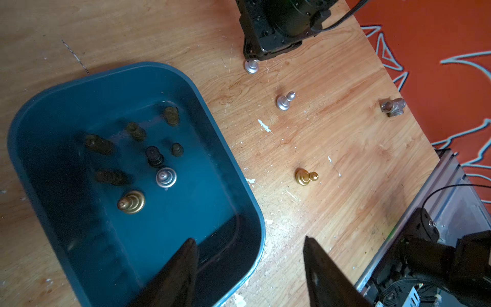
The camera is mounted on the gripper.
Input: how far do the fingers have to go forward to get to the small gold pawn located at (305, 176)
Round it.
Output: 0.17 metres ahead.
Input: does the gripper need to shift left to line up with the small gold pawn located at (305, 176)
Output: Nope
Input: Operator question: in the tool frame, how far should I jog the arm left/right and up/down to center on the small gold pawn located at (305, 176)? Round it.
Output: It's 0.09 metres to the right and 0.08 metres down in the gripper's frame.
